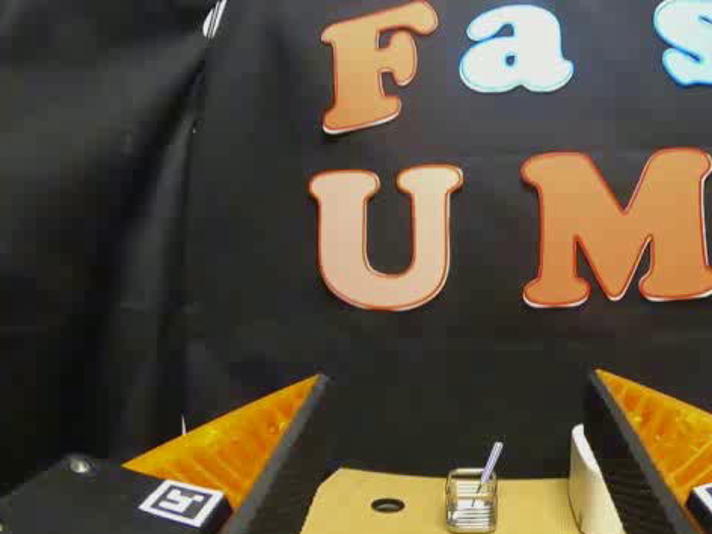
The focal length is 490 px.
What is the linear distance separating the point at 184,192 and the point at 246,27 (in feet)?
1.669

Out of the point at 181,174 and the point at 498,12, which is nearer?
the point at 498,12

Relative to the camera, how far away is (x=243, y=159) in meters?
1.066

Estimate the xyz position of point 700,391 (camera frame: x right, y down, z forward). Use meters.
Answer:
(0.577, 0.288, 0.697)

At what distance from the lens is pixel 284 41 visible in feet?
3.489

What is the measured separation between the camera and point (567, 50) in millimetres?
818

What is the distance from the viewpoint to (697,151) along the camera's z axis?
2.358 ft

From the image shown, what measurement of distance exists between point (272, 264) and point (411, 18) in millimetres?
673

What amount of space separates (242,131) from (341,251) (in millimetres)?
420

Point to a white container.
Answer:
(595,489)

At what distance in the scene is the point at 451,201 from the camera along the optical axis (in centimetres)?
86.2

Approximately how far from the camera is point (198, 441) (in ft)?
0.398

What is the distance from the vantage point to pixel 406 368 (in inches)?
34.26

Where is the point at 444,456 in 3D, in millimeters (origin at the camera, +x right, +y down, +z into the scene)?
(139, 401, 835)

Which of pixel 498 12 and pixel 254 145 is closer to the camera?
pixel 498 12

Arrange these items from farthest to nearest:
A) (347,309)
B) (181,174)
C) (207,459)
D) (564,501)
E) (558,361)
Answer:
(181,174)
(347,309)
(558,361)
(564,501)
(207,459)

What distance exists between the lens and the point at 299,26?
105.6 cm

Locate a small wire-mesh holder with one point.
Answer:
(471, 501)

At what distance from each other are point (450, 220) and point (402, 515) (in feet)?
1.924
